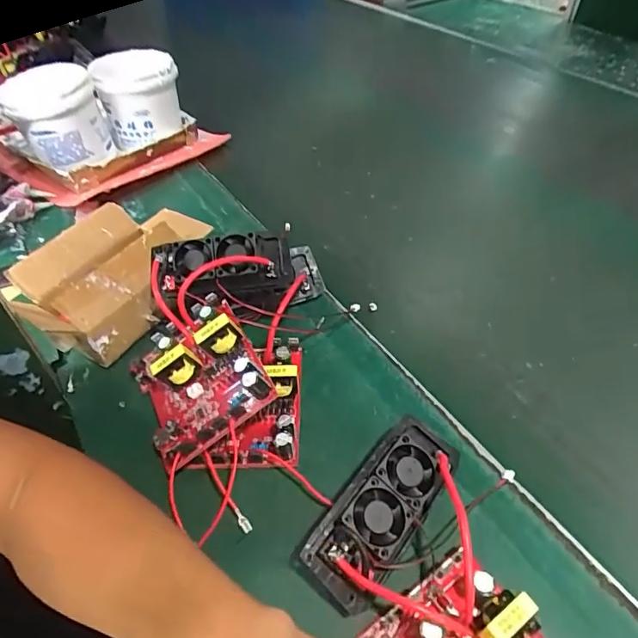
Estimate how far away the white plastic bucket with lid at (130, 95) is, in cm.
73.1
